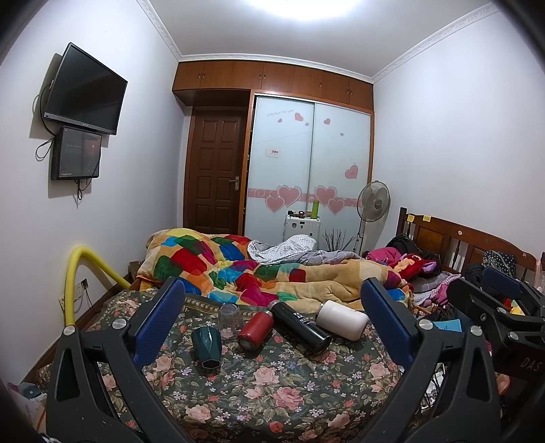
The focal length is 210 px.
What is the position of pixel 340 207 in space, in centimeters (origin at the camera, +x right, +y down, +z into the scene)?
(81.6, -17.0, 244.0)

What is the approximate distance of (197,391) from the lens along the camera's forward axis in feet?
0.995

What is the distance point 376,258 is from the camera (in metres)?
1.481

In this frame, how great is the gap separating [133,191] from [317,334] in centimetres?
191.7

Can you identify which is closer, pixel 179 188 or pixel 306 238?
pixel 306 238

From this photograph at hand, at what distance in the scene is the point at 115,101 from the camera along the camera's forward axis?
38.63 inches

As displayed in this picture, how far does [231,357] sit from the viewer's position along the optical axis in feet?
1.381

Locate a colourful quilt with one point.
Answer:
(259, 269)

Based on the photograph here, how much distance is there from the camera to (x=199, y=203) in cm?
295.3

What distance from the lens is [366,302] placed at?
10.0cm

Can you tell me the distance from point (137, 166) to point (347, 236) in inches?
97.03

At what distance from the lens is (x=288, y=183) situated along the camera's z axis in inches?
93.36

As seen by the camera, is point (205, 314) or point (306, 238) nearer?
point (205, 314)

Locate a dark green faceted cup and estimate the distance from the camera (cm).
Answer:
(207, 347), 38.0 cm

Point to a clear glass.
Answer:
(229,315)

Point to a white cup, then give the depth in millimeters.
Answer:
[342,320], 488 millimeters

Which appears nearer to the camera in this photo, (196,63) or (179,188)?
(196,63)

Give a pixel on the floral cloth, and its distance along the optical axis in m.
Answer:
(273, 386), 0.344 m

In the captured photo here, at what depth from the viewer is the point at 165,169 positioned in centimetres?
232.7

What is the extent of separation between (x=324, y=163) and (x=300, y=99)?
831 millimetres

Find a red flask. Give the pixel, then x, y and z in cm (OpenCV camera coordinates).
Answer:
(255,324), at (-4.1, 25.5, 47.6)

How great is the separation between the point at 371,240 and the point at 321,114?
1.614 meters

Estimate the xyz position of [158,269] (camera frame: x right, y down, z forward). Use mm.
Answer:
(-529, 224, 858)
